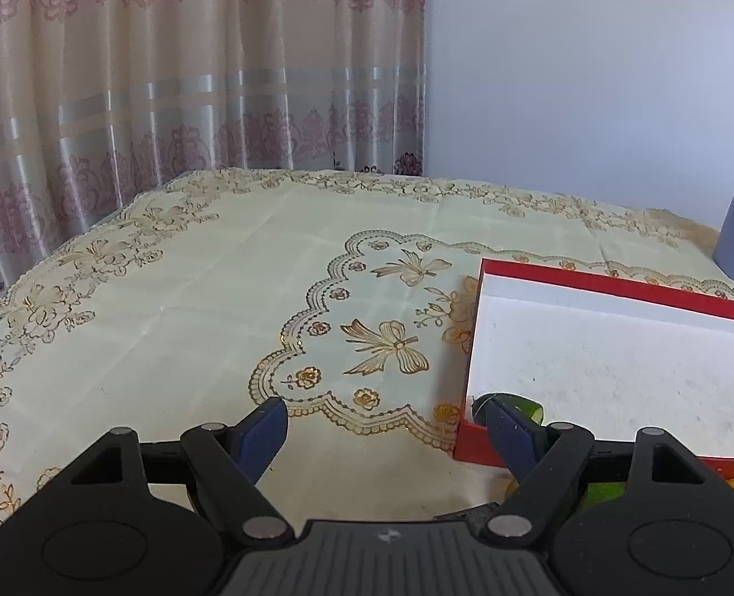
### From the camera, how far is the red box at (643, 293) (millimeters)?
315 millimeters.

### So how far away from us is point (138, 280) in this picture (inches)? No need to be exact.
15 inches.

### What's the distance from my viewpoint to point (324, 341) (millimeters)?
310 millimeters.

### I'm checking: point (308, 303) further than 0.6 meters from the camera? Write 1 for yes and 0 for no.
0

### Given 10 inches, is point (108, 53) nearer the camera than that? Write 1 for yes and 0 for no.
0

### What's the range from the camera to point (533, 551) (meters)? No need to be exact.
0.05 meters.

